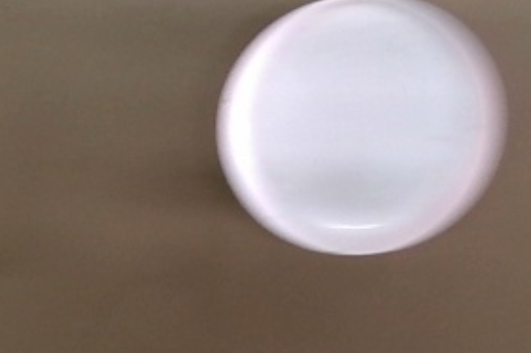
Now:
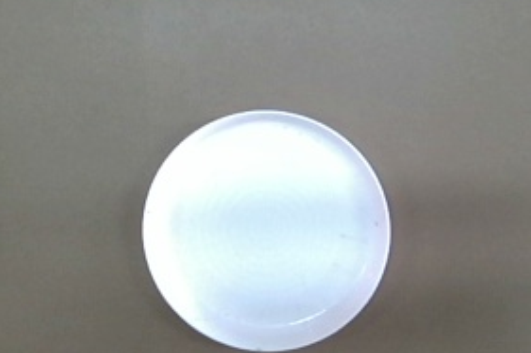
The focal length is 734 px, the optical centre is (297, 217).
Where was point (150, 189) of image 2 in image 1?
[232, 70]
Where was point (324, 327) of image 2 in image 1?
[406, 233]
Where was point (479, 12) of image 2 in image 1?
out of view
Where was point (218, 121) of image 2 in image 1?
[320, 2]
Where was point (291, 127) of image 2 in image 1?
[397, 14]
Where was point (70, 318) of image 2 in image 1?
[135, 204]
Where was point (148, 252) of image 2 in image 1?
[224, 139]
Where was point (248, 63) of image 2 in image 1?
out of view
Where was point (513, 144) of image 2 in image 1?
out of view
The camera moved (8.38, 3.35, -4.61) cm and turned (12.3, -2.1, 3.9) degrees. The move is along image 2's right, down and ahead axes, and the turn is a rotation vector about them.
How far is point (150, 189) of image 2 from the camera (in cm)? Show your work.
Same point in image 1: (232, 70)
Lens distortion: small
Corrected for the turn = (232, 70) rotated by (-12.3, 2.1, -3.9) degrees = (256, 233)
Disparity in x = 256 - 150 = 106 px
Pixels from centre = 256 - 297 = -41 px
Depth = (focal length * move right - pixels from centre * move ahead) / disparity = (734 * 8.38 - (-41) * (-4.61)) / 106 = (6150.92 - 189.01) / 106 = 5961.91 / 106 = 56.2 cm
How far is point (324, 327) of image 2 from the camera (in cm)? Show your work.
Same point in image 1: (406, 233)
Lens distortion: small
Corrected for the turn = (406, 233) rotated by (-12.3, 2.1, -3.9) degrees = (443, 386)
Disparity in x = 443 - 324 = 119 px
Pixels from centre = 443 - 297 = 146 px
Depth = (focal length * move right - pixels from centre * move ahead) / disparity = (734 * 8.38 - 146 * (-4.61)) / 119 = (6150.92 - (-673.06)) / 119 = 6823.98 / 119 = 57.3 cm
